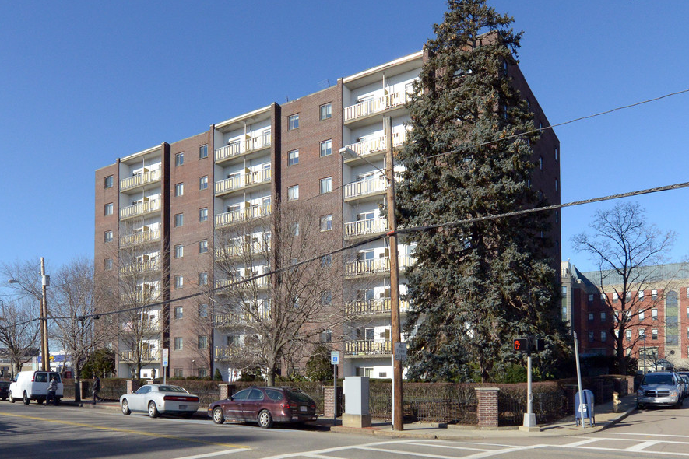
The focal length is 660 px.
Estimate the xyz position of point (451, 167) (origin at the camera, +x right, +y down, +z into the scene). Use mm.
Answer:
(4588, -2644, 28176)

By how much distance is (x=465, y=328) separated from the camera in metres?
27.6

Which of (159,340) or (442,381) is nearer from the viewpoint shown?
(442,381)

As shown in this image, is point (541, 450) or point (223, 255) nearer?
point (541, 450)

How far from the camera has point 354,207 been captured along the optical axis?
42149mm

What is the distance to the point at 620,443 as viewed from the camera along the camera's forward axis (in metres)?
18.5

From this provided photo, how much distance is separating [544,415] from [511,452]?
33.0 ft

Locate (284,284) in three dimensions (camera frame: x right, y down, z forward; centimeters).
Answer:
(-296, 271, 3263)

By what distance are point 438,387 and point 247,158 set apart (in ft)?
95.3

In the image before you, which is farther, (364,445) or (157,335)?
(157,335)

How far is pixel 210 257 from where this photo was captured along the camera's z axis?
39.1 m

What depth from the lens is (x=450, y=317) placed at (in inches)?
1082

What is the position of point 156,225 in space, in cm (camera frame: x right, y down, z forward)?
(-1572, -36, 5529)

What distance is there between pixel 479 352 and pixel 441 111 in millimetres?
10487

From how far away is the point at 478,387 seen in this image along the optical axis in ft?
78.8

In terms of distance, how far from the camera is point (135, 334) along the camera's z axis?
44.8 m

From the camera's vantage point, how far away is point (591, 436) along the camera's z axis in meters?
20.8

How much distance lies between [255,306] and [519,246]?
43.4ft

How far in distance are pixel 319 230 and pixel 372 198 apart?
7.35 metres

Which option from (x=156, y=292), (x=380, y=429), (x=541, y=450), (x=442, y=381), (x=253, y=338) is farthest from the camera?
(x=156, y=292)

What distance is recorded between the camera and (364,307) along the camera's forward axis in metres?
36.4

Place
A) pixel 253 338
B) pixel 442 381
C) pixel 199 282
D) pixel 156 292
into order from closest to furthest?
pixel 442 381 < pixel 253 338 < pixel 199 282 < pixel 156 292

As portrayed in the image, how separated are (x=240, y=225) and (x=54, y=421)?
14.9m
